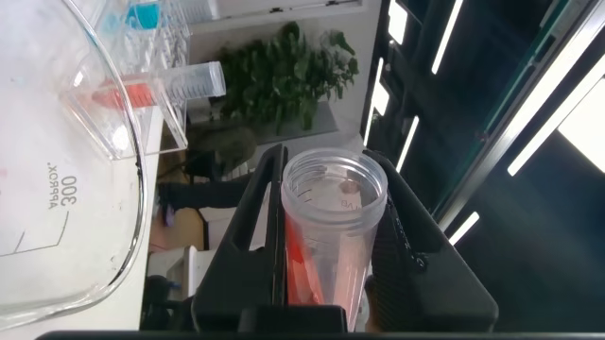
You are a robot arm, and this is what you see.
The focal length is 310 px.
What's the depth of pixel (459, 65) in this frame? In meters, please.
The camera is 3.84 m from pixel (459, 65).

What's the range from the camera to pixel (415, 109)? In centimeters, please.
I'd estimate 477 cm.

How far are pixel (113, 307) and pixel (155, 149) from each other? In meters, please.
roughly 0.23 m

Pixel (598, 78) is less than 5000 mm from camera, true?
yes

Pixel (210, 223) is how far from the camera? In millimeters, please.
Its depth is about 3566 mm.

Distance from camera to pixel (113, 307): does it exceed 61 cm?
no

